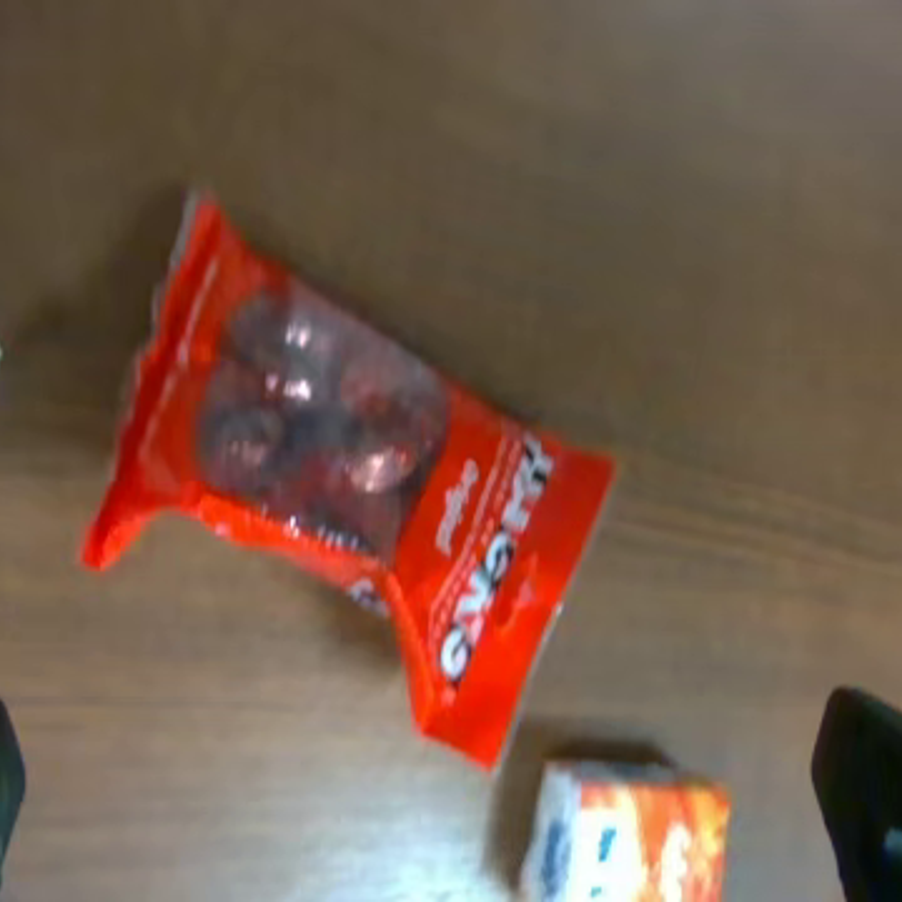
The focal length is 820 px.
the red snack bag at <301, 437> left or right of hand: left
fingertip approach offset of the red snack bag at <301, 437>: 0.14 m
